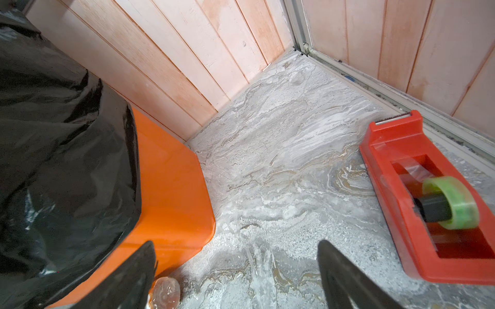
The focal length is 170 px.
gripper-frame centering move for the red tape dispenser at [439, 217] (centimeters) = right 17.3, down 2.3
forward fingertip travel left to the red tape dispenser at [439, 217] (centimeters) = 4.3
